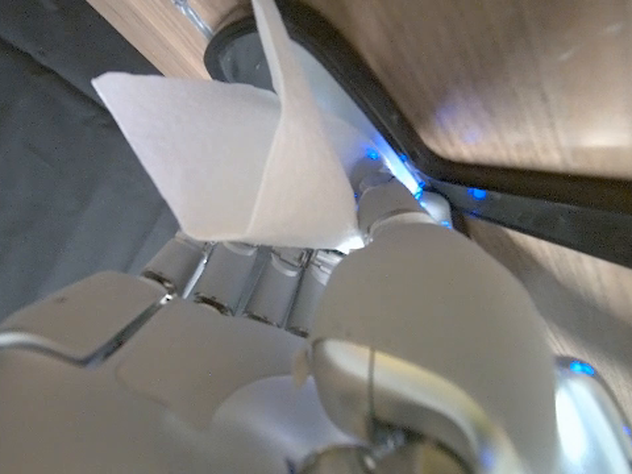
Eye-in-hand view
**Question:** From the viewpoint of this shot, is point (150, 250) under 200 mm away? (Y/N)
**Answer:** N

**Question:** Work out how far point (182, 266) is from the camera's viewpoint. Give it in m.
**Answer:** Its depth is about 0.090 m.

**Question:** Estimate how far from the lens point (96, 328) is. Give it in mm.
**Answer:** It's 54 mm away.

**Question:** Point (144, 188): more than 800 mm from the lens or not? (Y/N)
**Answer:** N

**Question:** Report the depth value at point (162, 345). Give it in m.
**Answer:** I'd estimate 0.056 m.

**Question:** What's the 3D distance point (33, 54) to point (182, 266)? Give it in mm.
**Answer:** About 422 mm.

